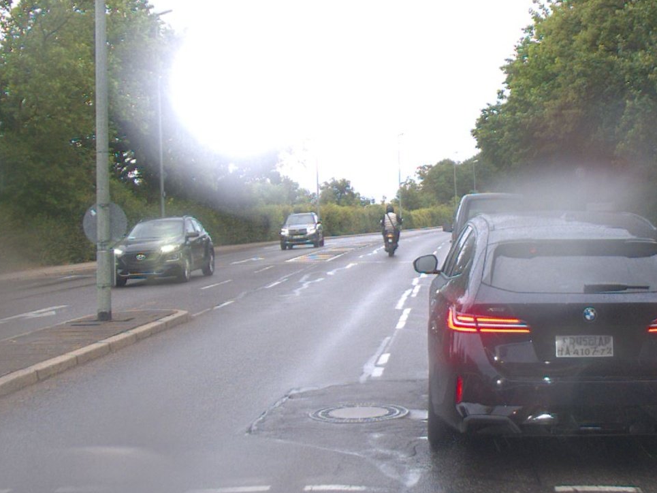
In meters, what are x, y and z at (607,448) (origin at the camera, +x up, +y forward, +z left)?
(-1.06, 5.97, -1.53)

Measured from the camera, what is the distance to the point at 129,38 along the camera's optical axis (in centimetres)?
4425

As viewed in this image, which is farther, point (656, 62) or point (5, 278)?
point (5, 278)

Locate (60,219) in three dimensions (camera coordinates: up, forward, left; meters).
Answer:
(0.97, 41.75, 9.83)

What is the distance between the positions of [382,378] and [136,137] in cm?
4659

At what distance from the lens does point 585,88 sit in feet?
98.1

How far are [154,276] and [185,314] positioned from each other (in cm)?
1096

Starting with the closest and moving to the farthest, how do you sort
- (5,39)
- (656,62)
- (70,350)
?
(70,350), (656,62), (5,39)

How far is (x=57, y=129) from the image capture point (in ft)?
149

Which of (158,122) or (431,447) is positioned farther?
(158,122)

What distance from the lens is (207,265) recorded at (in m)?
29.3

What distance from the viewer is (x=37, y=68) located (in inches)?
1606

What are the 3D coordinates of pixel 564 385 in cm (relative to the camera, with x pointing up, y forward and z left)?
(-74, 602, -130)

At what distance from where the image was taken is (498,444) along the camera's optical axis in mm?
6071

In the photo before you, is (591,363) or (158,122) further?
(158,122)

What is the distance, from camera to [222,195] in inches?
2701

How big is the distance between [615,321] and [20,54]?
4155 cm

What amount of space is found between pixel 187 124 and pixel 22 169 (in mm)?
15809

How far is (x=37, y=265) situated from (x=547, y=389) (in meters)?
35.2

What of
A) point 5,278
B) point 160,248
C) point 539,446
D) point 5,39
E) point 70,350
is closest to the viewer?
point 539,446

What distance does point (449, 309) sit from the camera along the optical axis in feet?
20.3

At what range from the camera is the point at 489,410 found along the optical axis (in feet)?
20.1

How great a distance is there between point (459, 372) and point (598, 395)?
0.78m
